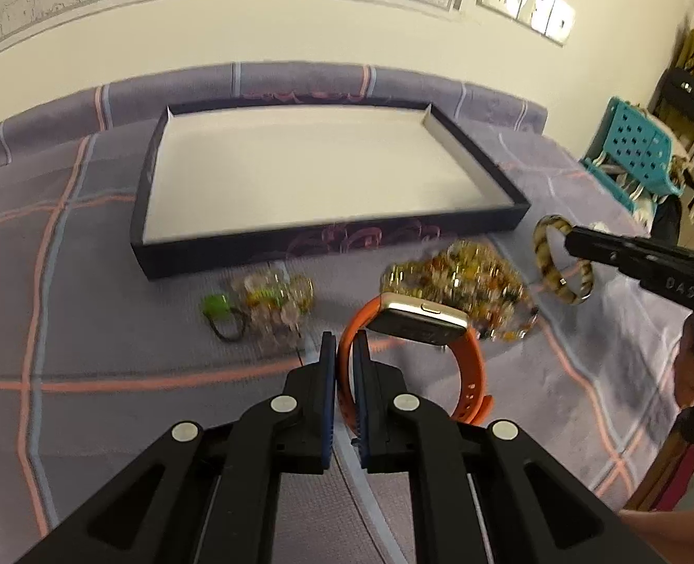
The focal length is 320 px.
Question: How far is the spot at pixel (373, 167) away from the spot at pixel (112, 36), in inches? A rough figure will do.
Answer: 14

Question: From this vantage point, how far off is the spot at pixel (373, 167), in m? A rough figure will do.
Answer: 0.27

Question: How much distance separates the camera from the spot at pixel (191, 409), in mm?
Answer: 132

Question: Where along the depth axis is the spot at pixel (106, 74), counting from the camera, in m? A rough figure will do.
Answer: 0.24

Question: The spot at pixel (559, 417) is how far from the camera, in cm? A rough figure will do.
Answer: 16

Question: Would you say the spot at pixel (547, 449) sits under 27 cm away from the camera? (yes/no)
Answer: yes

